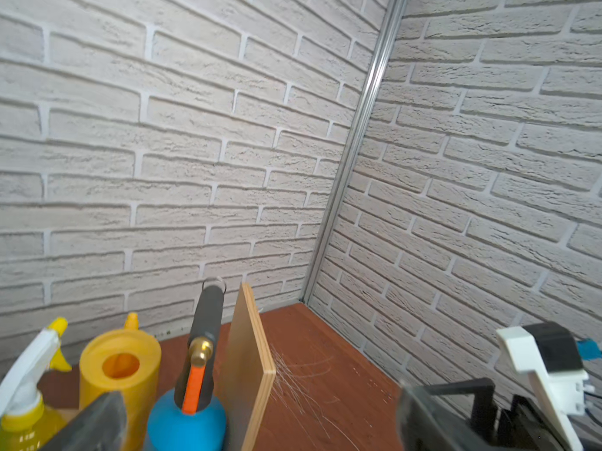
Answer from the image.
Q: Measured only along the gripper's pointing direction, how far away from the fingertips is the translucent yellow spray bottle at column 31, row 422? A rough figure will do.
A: Something like 11 centimetres.
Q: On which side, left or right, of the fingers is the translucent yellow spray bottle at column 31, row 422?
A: Confirmed: left.
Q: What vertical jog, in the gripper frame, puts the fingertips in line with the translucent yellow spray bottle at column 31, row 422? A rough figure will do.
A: Move the gripper 18 centimetres down.
